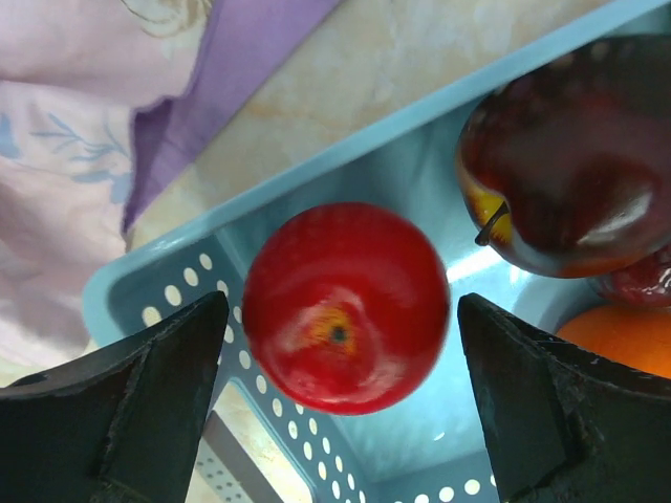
In terms of the image's left and right, which way does the glossy red apple located at 346,299 go to reach the orange toy fruit located at 630,335? right
Compared to the glossy red apple located at 346,299, does the large dark red apple located at 564,152 lie to the left or the right in this wrist-camera image? right
The glossy red apple located at 346,299 wider than 9.4 cm? no
Which vertical direction in the image is the large dark red apple located at 564,152 from the glossy red apple located at 346,299? Answer up or down. up
